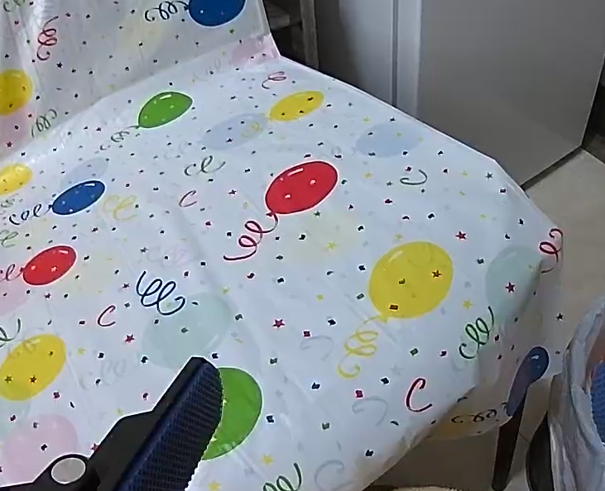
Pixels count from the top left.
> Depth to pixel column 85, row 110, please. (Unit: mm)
425 mm.
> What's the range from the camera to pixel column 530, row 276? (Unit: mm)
262 mm.
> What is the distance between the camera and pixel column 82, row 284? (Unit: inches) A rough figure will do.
12 in.
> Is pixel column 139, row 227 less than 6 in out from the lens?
No.
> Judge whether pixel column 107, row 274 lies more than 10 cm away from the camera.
Yes.
